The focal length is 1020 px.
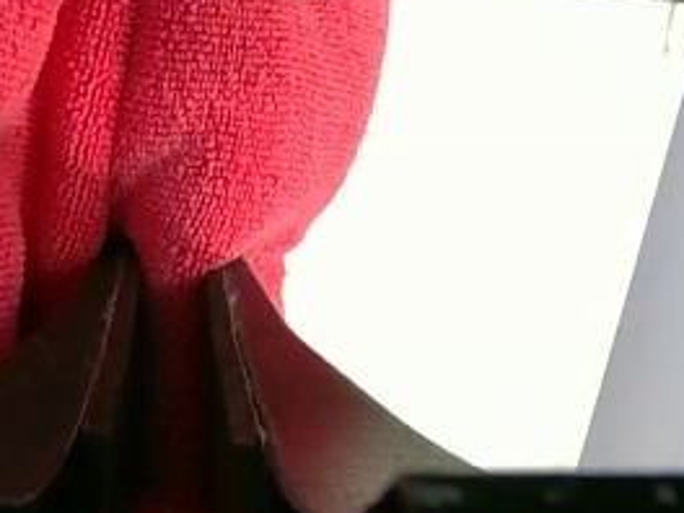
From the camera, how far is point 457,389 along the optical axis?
36.9cm

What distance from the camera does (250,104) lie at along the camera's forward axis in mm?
132

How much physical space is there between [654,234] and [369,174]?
44.6 centimetres

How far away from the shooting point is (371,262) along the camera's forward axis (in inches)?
10.75

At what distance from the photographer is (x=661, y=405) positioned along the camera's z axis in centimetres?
64.6

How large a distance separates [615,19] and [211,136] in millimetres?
344

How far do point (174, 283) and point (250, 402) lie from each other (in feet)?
0.16

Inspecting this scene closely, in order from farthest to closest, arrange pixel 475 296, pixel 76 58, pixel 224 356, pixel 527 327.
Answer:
pixel 527 327
pixel 475 296
pixel 76 58
pixel 224 356

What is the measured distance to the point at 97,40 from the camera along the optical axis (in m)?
0.13

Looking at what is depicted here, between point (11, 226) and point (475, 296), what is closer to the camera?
point (11, 226)

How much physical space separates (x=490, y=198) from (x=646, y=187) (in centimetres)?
27.1

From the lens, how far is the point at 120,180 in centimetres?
13.4

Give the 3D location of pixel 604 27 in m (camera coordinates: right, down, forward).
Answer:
(0.106, -0.094, 0.429)

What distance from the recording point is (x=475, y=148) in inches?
12.76

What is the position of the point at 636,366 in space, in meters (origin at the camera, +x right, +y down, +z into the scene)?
(0.173, 0.064, 0.654)

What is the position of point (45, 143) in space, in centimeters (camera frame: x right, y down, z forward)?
(-3.9, -1.5, 13.0)

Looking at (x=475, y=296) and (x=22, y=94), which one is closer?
(x=22, y=94)

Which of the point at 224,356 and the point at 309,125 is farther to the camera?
the point at 309,125

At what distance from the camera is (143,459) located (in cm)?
13.2

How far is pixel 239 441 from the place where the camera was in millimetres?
82

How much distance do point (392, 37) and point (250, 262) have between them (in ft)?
0.39

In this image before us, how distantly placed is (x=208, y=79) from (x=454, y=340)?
237mm

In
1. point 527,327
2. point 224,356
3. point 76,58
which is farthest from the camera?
point 527,327
